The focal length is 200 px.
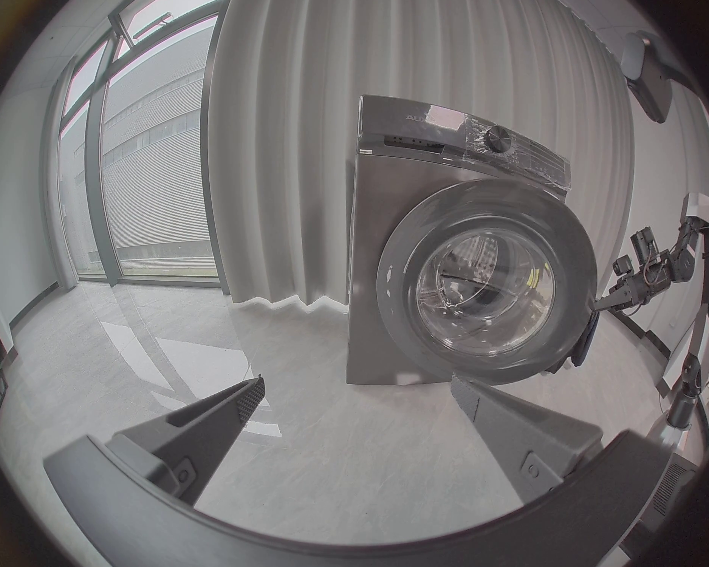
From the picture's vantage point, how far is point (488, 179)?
35.6 cm

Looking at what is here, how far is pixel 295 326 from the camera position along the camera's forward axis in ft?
3.214

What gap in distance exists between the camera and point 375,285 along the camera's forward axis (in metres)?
0.482

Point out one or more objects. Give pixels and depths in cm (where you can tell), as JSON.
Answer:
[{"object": "machine", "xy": [384, 241], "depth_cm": 43.3}, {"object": "large window", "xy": [142, 158]}]

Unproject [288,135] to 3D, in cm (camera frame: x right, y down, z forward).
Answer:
(-29.5, -66.4, 72.6)

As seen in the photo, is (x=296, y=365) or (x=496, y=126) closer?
(x=496, y=126)

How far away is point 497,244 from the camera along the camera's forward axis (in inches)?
17.26

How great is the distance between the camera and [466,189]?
0.372 m

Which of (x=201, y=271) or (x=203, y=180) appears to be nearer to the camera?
(x=203, y=180)

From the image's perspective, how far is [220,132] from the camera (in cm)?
65.8

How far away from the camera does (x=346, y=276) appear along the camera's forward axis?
100.4 cm

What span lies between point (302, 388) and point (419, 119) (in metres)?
0.861

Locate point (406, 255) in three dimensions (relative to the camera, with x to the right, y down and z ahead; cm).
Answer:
(11.2, -5.9, 41.2)

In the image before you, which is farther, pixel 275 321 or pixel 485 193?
pixel 275 321

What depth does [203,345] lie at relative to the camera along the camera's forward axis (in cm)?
78.3

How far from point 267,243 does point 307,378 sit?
670 millimetres

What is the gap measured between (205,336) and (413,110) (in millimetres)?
1199

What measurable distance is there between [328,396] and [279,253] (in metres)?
0.729
